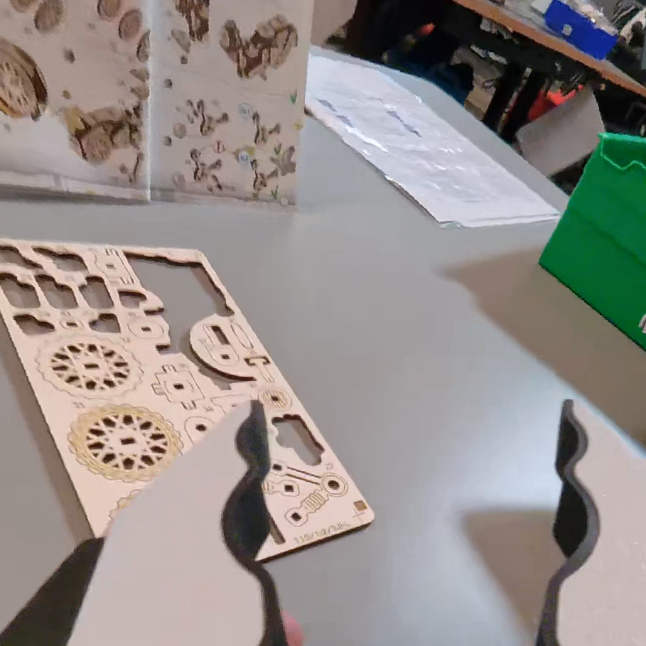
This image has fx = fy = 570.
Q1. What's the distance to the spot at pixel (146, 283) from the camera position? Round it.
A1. About 11 inches

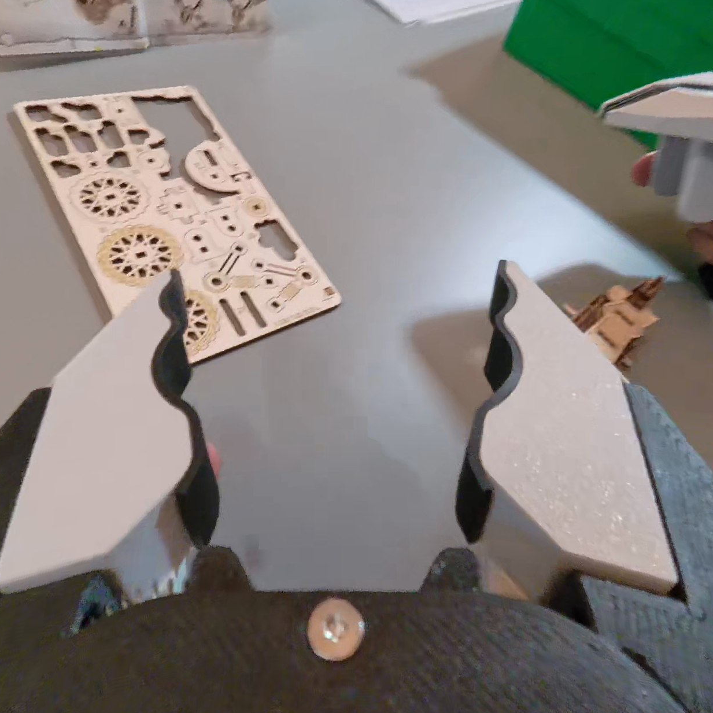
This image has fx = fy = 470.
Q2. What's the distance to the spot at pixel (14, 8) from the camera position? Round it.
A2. About 8 inches

